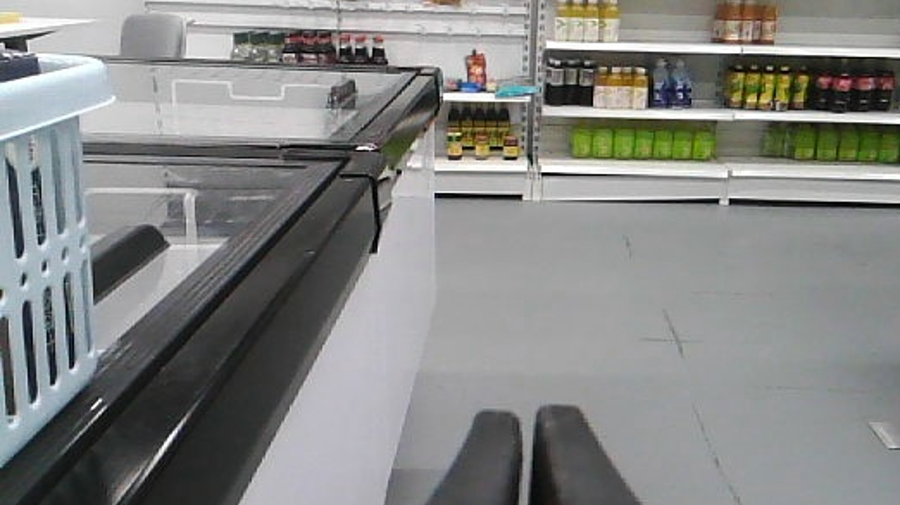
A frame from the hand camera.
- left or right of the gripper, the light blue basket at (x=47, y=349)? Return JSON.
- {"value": "left"}
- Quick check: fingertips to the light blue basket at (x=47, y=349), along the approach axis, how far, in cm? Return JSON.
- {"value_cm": 23.1}
